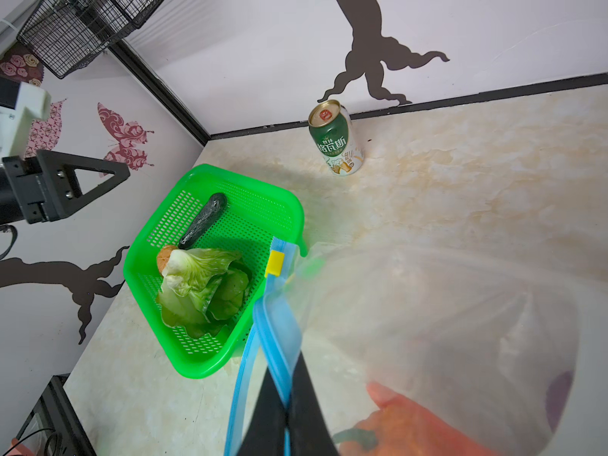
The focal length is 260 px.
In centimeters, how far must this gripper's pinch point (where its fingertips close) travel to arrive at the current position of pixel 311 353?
27.5

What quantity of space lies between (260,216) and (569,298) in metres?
0.416

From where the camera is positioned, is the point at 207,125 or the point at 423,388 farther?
the point at 207,125

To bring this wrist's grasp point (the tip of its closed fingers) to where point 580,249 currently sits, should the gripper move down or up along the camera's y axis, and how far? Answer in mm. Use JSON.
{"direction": "up", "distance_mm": 27}

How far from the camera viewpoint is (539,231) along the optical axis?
0.305m

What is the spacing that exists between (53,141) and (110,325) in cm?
42.4

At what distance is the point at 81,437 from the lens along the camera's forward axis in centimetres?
46.2

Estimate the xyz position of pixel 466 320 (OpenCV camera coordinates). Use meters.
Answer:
(0.175, 0.093, 0.297)

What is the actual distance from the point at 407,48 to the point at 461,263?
1.123 feet

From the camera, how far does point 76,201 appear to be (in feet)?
0.843

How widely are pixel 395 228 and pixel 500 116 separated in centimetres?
21.6

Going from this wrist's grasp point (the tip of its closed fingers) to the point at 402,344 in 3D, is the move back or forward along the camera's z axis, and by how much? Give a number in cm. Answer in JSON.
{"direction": "forward", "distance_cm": 21.6}

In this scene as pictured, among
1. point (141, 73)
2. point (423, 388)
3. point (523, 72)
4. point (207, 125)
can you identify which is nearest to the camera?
point (423, 388)

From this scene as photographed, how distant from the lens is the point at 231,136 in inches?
29.94

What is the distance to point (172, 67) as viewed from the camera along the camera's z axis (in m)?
0.641

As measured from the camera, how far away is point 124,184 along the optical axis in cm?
67.5

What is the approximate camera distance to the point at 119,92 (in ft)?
2.086

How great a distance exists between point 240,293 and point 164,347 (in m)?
0.125

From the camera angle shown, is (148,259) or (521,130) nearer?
(521,130)

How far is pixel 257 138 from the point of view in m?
0.668

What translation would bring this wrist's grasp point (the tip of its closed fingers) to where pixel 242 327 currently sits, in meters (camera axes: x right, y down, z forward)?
(-0.067, 0.065, 0.212)

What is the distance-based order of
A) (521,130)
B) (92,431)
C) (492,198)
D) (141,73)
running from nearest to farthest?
(492,198)
(521,130)
(92,431)
(141,73)

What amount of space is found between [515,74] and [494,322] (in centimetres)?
36.1

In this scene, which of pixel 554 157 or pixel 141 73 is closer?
pixel 554 157

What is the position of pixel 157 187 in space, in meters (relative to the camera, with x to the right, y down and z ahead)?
(-0.451, -0.117, 0.749)

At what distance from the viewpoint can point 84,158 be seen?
0.845 feet

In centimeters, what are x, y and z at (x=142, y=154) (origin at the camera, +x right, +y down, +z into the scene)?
(-47.1, -19.9, 70.3)
